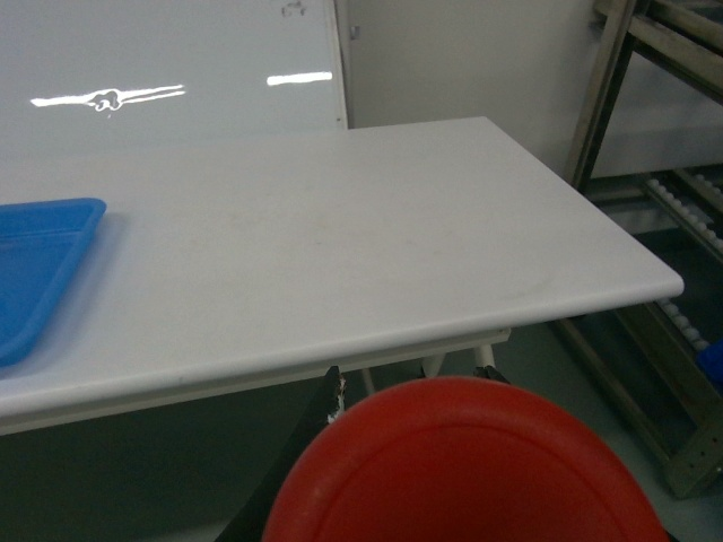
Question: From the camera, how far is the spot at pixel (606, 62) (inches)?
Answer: 39.5 inches

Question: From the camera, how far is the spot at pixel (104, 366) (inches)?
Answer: 14.8 inches

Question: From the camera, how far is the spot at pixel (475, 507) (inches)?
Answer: 2.7 inches

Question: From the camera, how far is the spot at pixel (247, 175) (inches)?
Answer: 25.5 inches

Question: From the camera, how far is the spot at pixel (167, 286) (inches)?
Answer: 18.0 inches

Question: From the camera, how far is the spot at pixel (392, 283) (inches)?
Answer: 18.2 inches

